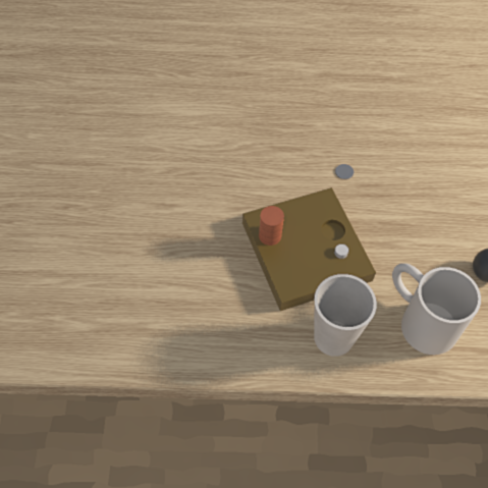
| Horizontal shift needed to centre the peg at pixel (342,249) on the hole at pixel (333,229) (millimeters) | 34 millimetres |
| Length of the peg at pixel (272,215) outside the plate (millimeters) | 45 millimetres |
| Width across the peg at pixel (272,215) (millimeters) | 28 millimetres |
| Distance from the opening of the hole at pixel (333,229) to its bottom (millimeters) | 8 millimetres |
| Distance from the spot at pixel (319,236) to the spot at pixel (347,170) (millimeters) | 129 millimetres |
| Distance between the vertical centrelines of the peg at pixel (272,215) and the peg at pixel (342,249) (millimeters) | 89 millimetres |
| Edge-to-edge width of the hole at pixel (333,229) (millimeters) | 30 millimetres |
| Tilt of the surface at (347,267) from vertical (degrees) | 90° |
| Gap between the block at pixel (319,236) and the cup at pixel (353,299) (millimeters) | 27 millimetres |
